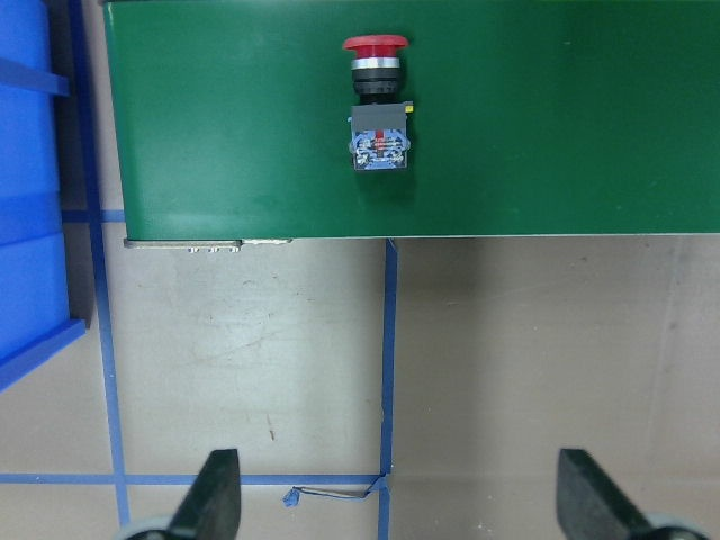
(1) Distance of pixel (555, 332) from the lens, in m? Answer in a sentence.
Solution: Pixel (555, 332) sits 0.448 m from the camera.
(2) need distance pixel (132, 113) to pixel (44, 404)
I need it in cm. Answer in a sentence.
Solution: The straight-line distance between pixel (132, 113) and pixel (44, 404) is 28.0 cm.
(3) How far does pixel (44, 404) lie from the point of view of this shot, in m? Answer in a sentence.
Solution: The camera sees pixel (44, 404) at a depth of 0.454 m.
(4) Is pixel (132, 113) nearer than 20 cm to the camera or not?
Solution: no
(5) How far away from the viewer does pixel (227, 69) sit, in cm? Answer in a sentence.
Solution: Pixel (227, 69) lies at roughly 33.1 cm from the camera.
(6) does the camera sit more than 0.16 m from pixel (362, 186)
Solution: yes
